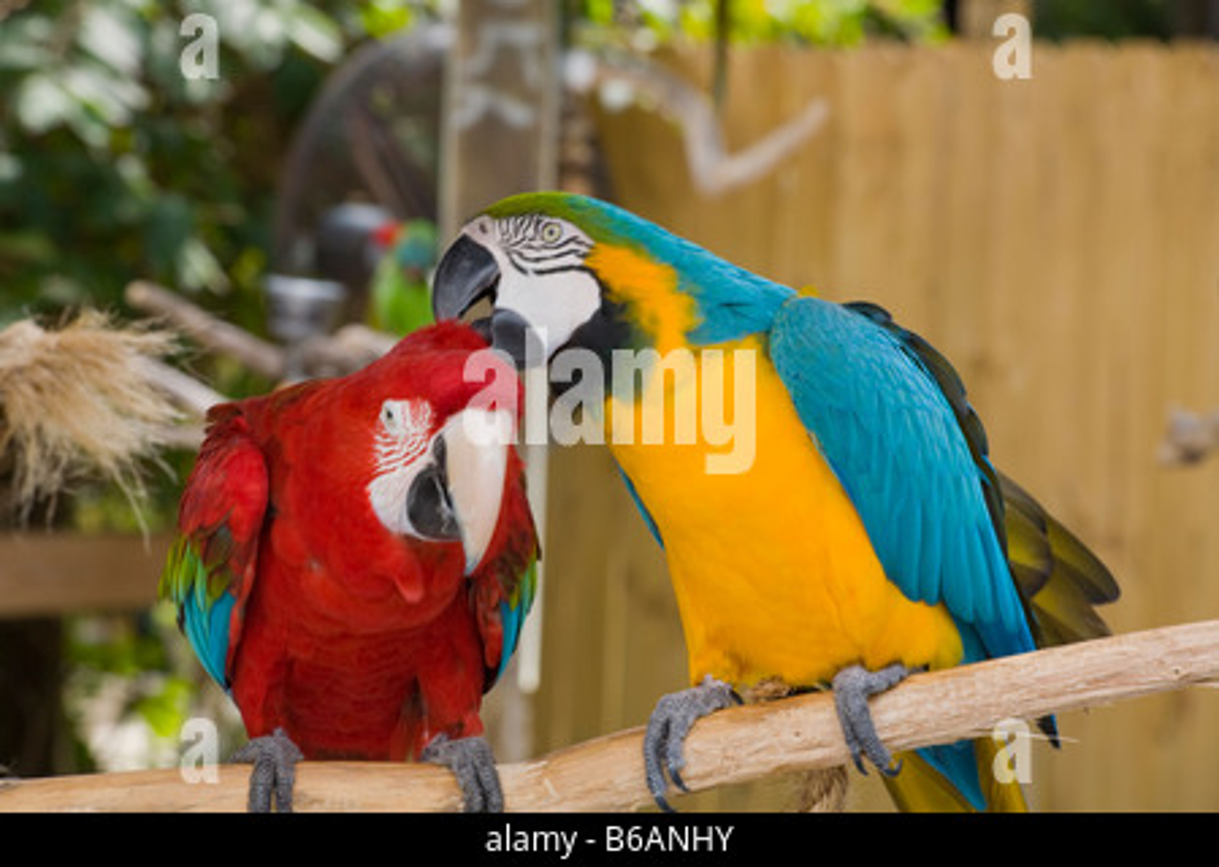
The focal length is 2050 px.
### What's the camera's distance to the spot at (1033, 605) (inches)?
44.6

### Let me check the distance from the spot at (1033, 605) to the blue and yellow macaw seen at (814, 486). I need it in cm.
14.0

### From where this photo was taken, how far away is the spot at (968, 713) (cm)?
108.3

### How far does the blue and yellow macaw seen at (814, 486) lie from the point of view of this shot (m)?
1.122

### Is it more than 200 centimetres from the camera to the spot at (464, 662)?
no

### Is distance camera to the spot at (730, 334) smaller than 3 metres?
yes

